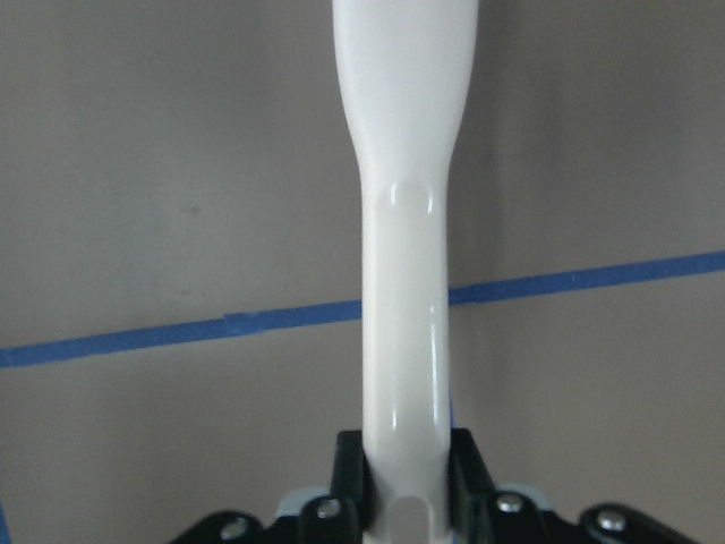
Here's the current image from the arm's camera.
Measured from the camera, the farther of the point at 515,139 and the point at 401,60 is the point at 515,139.
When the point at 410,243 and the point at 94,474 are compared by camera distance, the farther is the point at 94,474.
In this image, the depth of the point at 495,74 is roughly twenty-four centimetres.
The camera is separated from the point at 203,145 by twenty-four centimetres.
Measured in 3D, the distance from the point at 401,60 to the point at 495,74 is ten centimetres.
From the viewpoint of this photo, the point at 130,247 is twenty-five centimetres away.
